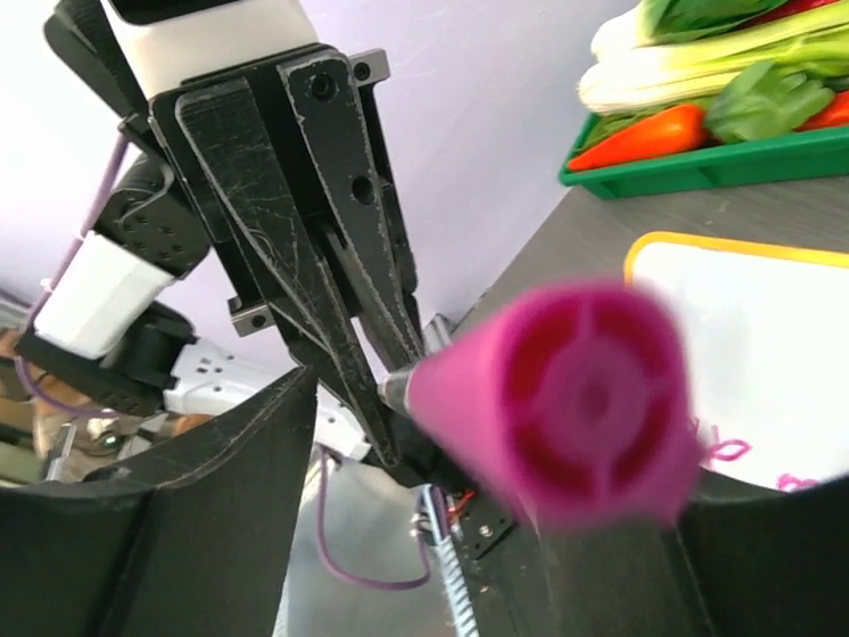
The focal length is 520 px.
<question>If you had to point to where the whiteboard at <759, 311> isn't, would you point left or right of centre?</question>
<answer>left</answer>
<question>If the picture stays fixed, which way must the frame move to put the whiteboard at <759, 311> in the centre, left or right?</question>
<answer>right</answer>
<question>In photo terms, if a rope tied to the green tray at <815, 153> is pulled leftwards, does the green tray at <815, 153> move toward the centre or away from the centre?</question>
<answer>toward the centre</answer>
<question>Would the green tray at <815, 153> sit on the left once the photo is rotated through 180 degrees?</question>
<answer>yes</answer>
